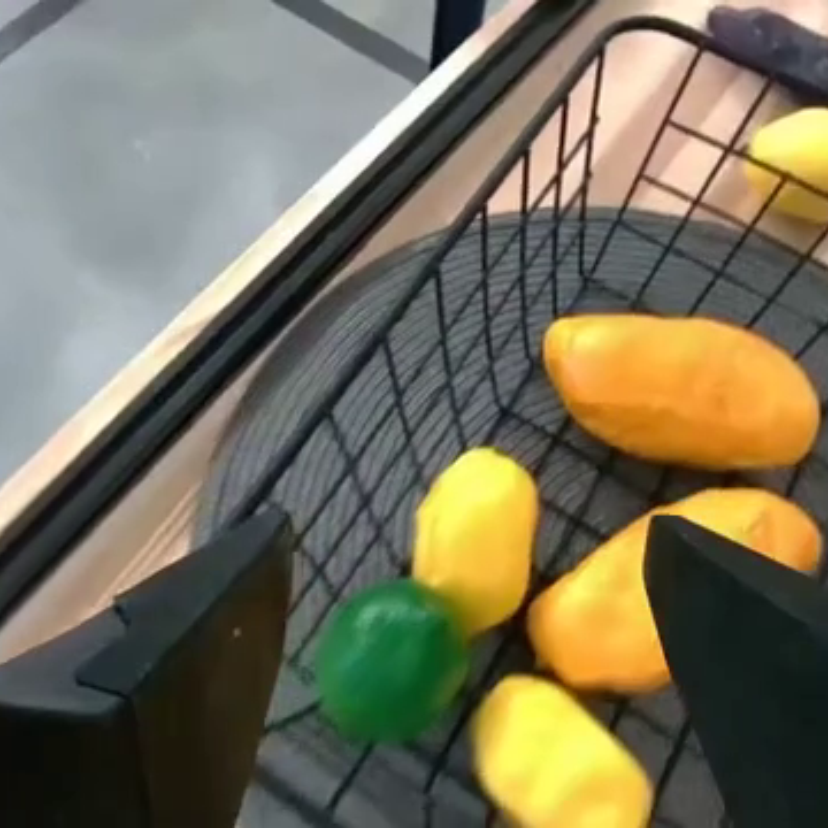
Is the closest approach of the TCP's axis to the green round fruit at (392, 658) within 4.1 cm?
No.

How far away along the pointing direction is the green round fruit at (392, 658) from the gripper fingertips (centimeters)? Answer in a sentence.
Only counting the approach direction, the green round fruit at (392, 658) is forward of the fingertip plane by 10.1 cm.

